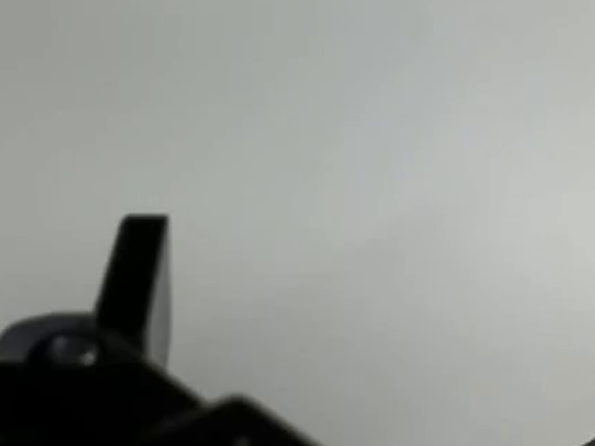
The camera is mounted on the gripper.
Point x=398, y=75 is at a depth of 0.54 meters.
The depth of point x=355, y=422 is 0.62 meters.
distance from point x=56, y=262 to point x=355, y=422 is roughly 0.20 meters
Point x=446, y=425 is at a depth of 0.62 meters.
